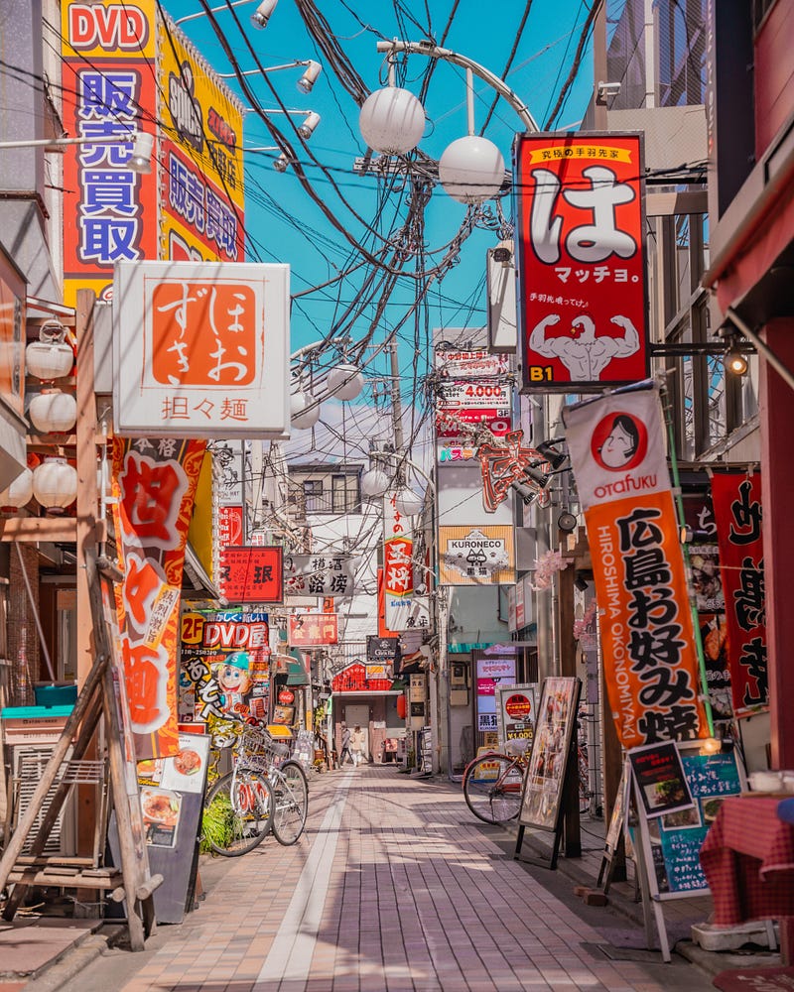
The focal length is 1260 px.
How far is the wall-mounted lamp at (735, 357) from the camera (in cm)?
886.7
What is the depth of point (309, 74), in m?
12.359
